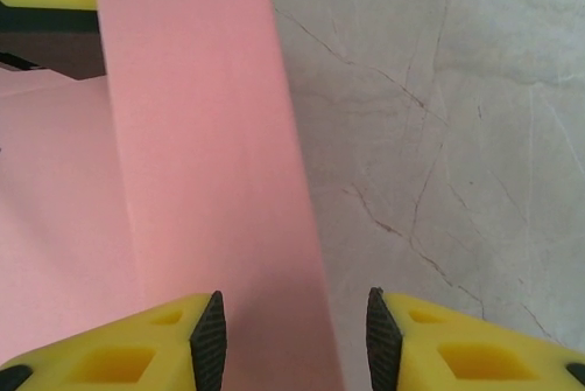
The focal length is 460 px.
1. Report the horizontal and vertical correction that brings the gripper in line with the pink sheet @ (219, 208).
1.6cm left / 1.7cm up
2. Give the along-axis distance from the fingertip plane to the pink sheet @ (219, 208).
1.4cm
